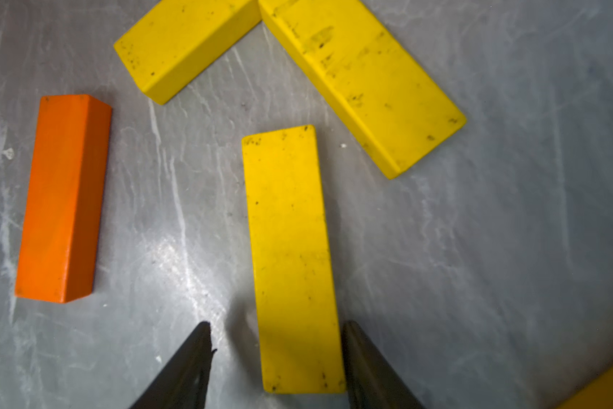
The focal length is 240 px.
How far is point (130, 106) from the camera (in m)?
0.126
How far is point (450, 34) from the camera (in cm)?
10.2
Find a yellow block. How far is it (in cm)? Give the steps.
Position in the image: (295, 288)
Edge pixels: (253, 266), (330, 258)
Size in the image = sqrt((330 - 253)**2 + (266 - 258)**2) = 77 px
True size ~ 2.9 cm
Distance from the camera = focal length * true size / size in the image = 240 * 2.9 / 77 = 9.0 cm
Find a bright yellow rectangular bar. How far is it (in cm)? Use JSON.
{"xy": [203, 17], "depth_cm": 10.6}
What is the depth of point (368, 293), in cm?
9.8
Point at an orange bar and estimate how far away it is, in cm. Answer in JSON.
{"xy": [71, 145], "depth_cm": 11.4}
